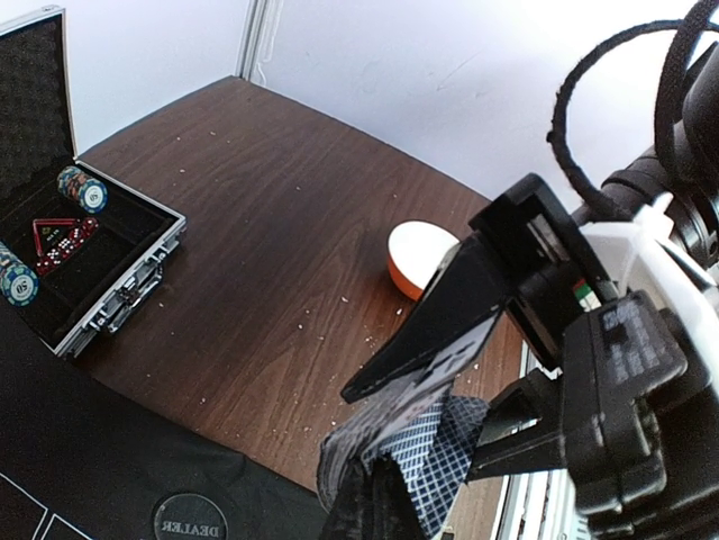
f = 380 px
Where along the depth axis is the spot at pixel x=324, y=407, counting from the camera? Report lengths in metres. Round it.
Estimated at 0.35 metres.

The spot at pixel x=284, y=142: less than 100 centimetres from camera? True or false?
true

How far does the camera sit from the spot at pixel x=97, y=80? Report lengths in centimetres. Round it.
Approximately 39 centimetres.

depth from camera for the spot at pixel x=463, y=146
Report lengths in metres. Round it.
That's 0.70 metres.

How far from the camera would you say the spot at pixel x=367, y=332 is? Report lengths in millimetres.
Approximately 422 millimetres.

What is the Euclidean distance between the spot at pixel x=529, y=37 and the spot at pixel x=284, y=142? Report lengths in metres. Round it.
Somewhere around 0.46 metres.

